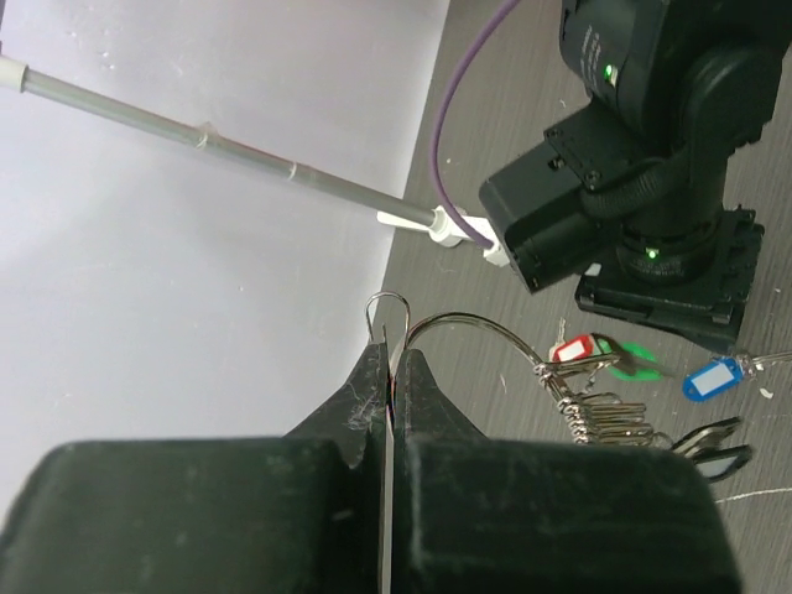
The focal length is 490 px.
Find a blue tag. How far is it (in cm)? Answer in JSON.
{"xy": [722, 374], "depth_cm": 38.8}
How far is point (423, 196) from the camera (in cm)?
79.1
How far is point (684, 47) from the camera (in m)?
0.165
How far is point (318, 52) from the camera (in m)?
0.747
